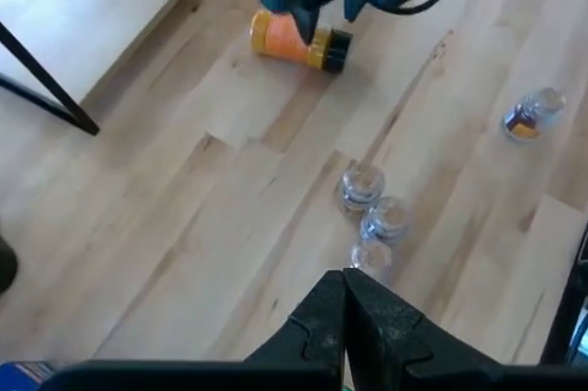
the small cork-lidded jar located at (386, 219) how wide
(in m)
0.039
